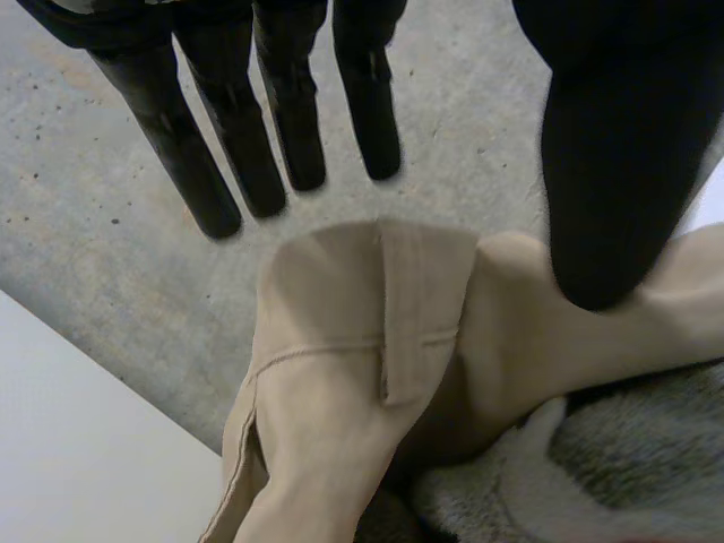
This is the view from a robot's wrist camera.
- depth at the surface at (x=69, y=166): 17.9 inches.
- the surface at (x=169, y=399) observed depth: 17.7 inches.
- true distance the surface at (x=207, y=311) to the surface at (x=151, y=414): 4.4 inches.
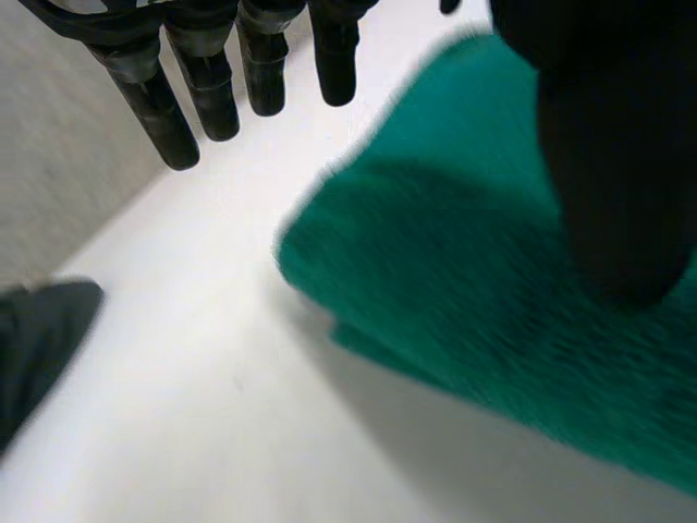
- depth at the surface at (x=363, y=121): 13.2 inches.
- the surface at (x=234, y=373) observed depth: 8.8 inches.
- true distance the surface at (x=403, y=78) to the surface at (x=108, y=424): 12.7 inches.
